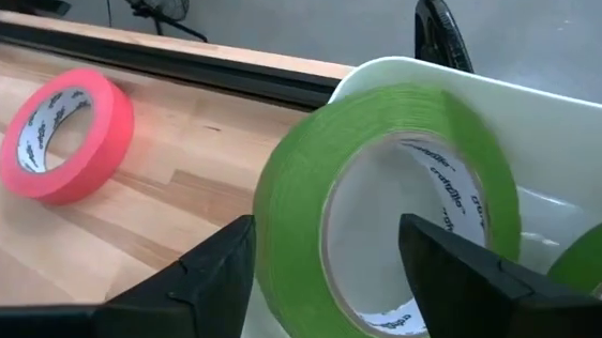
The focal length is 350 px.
[request] Given pixel column 259, row 30 and pixel column 164, row 244, return the one closer to the camera.
[reply] pixel column 164, row 244
[request] From where this photo was taken, how far away is pixel column 81, row 50? Measure in metres. Digits only.
[reply] 0.346
[request] What's the z-distance of pixel column 145, row 190 from the camera? Measure in metres. Digits only.
[reply] 0.273
[request] If I'm looking through this camera, how far away is pixel column 477, row 150? Measure in metres. Digits only.
[reply] 0.148
[request] What's the camera depth reading for pixel column 183, row 201? Measure in metres. Digits only.
[reply] 0.260
[request] Could you estimate how far pixel column 165, row 200 is from the camera? Measure in metres. Digits only.
[reply] 0.265
